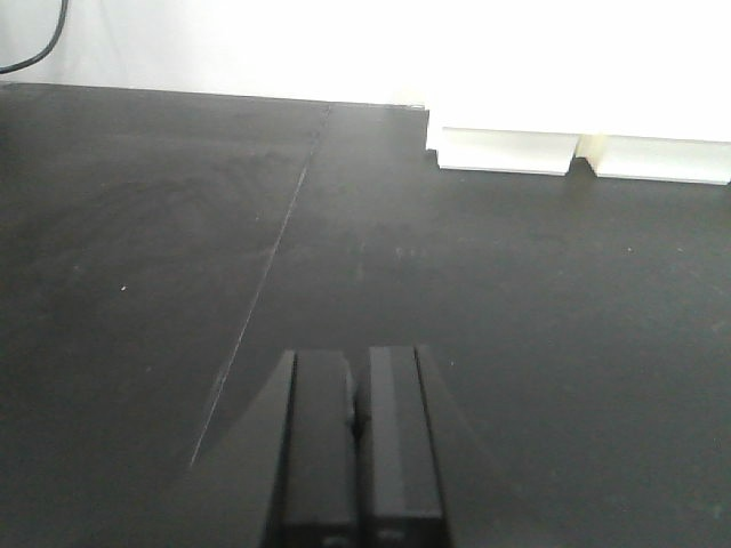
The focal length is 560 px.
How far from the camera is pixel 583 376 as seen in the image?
337mm

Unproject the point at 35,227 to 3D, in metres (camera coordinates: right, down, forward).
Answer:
(-0.262, -0.018, 0.464)

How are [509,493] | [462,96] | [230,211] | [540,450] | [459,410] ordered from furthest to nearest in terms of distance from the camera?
[462,96] → [230,211] → [459,410] → [540,450] → [509,493]

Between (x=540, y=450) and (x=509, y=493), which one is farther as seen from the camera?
(x=540, y=450)

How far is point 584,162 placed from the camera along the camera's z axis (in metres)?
0.606

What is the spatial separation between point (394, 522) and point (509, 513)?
0.046ft

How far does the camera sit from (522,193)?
541 millimetres

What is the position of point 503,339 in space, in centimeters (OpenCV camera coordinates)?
(9.5, 5.8, 36.2)

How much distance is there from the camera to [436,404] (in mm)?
92

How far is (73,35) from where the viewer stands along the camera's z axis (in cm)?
75.7

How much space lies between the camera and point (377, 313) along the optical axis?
1.255 ft

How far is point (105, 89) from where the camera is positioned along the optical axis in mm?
779

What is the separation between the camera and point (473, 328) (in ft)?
1.219

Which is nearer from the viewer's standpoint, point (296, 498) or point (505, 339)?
point (296, 498)

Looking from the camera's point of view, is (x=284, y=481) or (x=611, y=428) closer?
(x=284, y=481)

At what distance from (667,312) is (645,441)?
127 millimetres

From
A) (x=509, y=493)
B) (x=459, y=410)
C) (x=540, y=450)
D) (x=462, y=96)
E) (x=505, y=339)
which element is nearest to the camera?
(x=509, y=493)

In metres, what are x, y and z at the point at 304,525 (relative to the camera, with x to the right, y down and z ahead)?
(-0.006, 0.035, 0.071)

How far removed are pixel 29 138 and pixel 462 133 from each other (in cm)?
47.4

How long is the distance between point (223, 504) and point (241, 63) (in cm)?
75.8

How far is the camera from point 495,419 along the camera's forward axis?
1.008 feet

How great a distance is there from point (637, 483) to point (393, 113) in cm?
54.8

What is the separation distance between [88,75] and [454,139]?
53.7 centimetres
